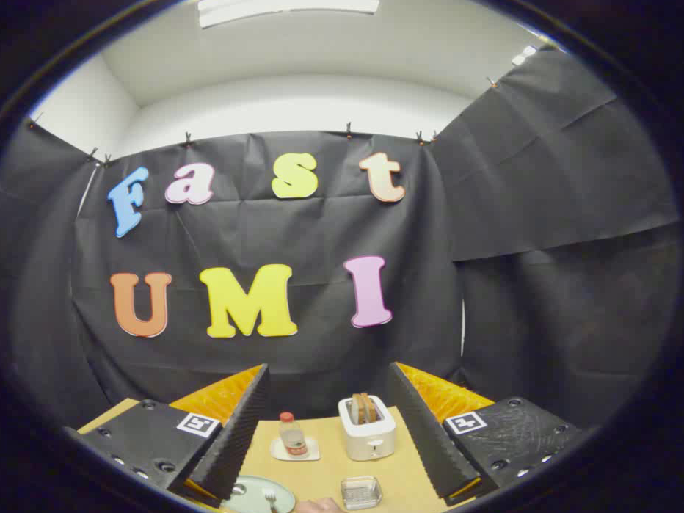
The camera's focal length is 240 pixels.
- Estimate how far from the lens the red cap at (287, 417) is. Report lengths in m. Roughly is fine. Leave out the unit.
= 0.40
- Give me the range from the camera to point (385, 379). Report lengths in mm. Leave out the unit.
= 849
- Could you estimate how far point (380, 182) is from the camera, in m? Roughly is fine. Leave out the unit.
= 1.04
